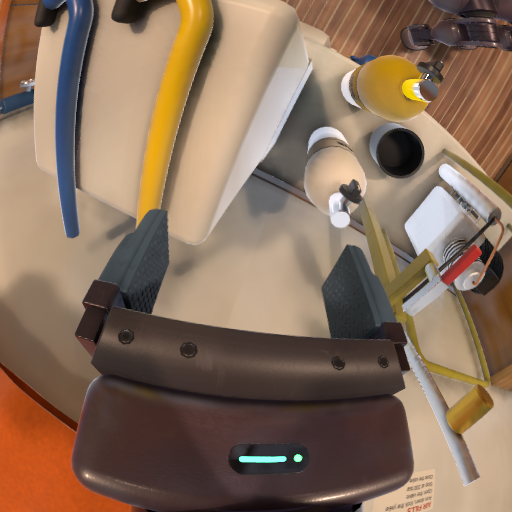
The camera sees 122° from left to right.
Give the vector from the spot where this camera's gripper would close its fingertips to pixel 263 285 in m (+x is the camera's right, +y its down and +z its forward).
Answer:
(0.014, 0.054, 0.295)

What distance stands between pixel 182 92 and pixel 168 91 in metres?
0.010

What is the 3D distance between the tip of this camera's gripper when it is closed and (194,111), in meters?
0.126

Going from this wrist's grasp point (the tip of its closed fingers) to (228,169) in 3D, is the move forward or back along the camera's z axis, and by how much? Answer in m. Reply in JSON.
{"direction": "forward", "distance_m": 0.069}

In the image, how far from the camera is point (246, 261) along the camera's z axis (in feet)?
1.477

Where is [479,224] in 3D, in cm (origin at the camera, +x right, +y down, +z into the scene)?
(84.5, -11.9, 62.8)

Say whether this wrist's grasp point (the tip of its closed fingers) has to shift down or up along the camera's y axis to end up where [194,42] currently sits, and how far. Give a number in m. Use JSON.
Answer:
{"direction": "up", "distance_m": 0.139}

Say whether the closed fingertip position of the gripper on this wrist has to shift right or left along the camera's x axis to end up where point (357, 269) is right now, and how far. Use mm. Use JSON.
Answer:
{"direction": "right", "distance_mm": 51}

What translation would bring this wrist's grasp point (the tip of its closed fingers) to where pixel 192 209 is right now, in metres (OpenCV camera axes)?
(-0.060, -0.043, 0.092)

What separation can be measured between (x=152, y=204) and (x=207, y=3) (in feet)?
0.570

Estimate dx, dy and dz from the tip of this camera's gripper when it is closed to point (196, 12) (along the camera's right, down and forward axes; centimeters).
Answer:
(-3.7, -15.5, -3.7)

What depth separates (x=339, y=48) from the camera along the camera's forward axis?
70.6 centimetres

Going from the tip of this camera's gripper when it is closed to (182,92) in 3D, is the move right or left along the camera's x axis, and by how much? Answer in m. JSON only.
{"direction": "left", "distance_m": 0.051}

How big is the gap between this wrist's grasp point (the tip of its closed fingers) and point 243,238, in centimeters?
36.3

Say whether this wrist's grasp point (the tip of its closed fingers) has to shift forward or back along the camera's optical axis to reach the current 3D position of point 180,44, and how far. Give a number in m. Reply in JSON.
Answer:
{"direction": "back", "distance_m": 0.021}

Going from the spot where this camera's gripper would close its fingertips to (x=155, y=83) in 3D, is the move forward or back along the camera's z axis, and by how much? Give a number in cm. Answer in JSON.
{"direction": "forward", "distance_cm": 1.8}

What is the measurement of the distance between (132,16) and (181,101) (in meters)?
0.093

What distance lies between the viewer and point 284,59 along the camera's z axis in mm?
146

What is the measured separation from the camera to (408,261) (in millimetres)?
762

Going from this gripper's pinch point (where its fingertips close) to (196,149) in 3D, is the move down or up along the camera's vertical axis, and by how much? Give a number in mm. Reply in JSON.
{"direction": "up", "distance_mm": 87}
